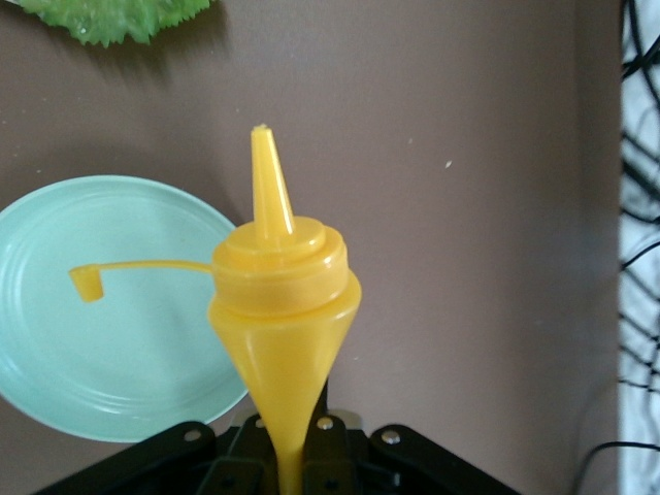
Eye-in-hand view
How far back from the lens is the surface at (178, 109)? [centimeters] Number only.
26.2
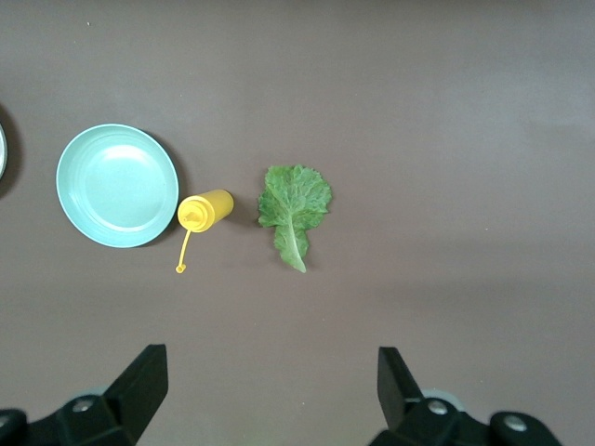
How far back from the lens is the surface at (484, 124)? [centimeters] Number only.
56.6
